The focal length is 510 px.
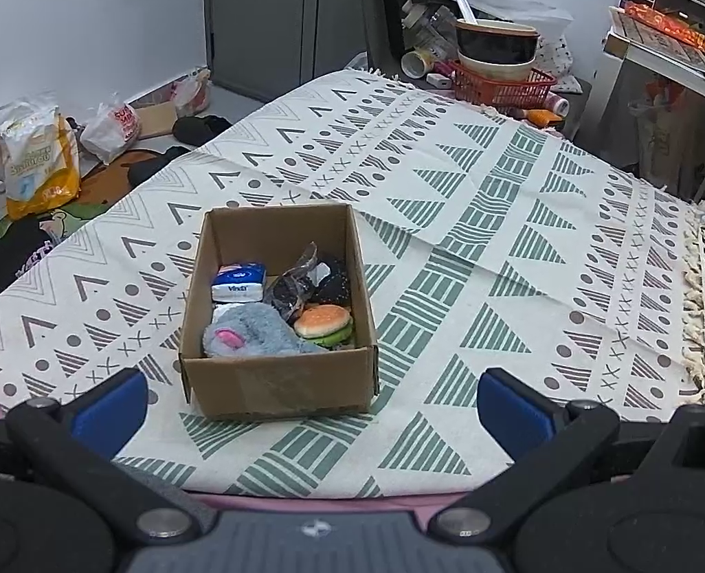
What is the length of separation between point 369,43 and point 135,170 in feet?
2.561

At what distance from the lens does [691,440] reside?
81 millimetres

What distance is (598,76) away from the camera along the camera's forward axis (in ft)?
2.593

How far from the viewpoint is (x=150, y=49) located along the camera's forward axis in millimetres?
1536

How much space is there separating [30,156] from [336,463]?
1215 millimetres

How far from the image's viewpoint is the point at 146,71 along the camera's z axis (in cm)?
157.1

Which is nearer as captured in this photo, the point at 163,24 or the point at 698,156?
the point at 698,156

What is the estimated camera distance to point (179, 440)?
41.7 centimetres

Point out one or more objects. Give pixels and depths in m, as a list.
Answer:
- cardboard box [282,384]: 0.403 m
- patterned blanket [492,205]: 0.692 m
- burger-shaped toy [323,323]: 0.486 m

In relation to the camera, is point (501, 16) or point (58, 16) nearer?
point (501, 16)

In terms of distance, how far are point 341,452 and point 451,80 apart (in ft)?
2.815

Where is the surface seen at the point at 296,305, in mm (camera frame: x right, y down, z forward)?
(-53, 18, 483)

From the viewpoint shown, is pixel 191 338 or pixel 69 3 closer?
pixel 191 338

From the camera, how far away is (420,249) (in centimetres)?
61.6

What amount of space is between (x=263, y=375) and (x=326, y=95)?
0.632 meters

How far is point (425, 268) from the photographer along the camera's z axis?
597 millimetres

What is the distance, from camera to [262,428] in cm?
43.0

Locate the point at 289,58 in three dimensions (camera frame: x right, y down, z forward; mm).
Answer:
(-209, -780, 1627)
